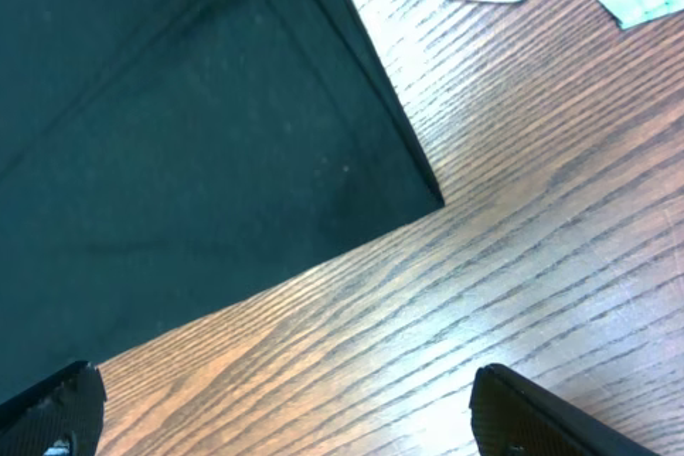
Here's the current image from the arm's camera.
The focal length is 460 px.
The grey garment near (128,143) within 30 cm of the fingers' ends? yes
